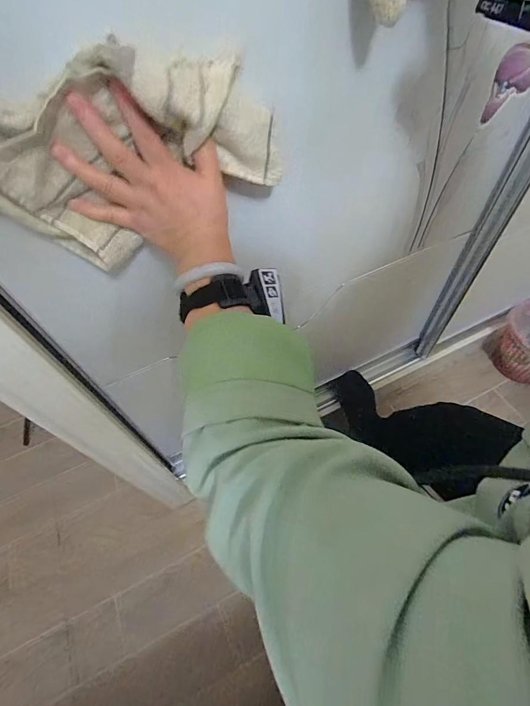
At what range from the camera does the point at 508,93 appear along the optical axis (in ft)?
1.56

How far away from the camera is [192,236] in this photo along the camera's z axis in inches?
13.36

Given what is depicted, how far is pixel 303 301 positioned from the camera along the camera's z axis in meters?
0.73

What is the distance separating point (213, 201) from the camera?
340 millimetres

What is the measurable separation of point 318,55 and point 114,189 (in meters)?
0.31

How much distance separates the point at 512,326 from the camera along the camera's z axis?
1.12m

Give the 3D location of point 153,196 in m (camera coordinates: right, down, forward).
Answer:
(-0.109, -0.156, 0.328)

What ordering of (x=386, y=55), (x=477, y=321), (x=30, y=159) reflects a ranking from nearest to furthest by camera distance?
(x=30, y=159) < (x=386, y=55) < (x=477, y=321)

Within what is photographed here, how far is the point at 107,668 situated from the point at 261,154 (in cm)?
110.9

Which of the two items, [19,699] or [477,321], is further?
[477,321]

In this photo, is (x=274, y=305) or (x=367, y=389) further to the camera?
(x=367, y=389)

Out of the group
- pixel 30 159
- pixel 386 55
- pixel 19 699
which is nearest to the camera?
pixel 30 159

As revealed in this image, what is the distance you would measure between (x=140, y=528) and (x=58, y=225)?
3.030 ft

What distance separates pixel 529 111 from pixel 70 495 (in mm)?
1345

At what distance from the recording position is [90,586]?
954 mm

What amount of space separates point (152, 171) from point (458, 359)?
3.941 ft

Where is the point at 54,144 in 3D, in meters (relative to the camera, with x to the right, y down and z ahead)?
(-0.181, -0.181, 0.281)

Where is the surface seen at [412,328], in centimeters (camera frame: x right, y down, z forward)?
(42.4, -8.4, 103.0)

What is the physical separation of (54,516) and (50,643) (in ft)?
0.91

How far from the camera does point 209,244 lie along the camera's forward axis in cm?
34.4

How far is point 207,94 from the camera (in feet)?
0.92

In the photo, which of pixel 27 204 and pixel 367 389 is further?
pixel 367 389

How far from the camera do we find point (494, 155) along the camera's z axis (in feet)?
1.92
